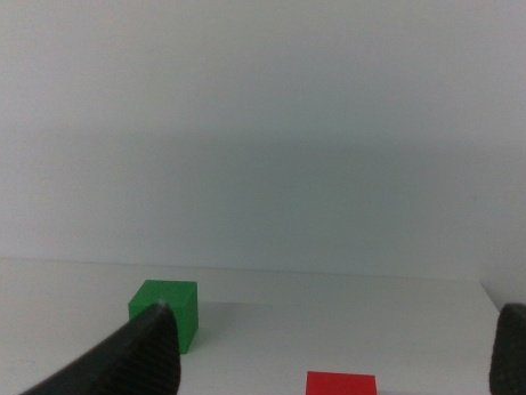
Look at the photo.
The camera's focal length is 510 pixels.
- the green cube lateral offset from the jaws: 0.133 meters left
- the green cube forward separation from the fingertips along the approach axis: 0.333 meters
